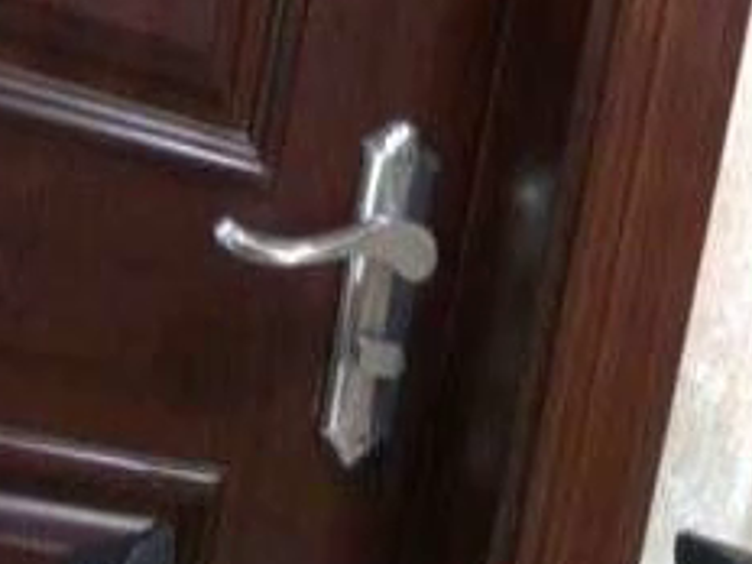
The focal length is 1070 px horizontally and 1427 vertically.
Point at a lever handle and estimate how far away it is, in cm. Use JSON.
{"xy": [400, 244], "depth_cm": 56.2}
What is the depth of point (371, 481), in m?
0.600
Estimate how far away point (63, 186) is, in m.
0.543
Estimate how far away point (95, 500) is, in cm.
56.1
